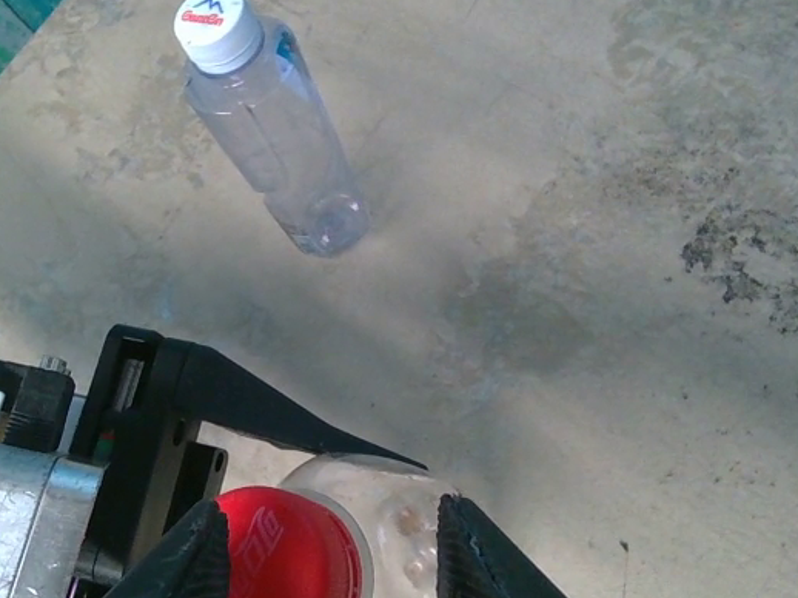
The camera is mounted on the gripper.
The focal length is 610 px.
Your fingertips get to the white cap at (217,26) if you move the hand 4.7 centimetres to the left, 6.7 centimetres up and 19.4 centimetres forward.
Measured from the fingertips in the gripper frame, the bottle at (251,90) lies 3.6 centimetres to the left, 4.3 centimetres up and 20.5 centimetres forward.
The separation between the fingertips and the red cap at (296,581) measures 2.1 centimetres.
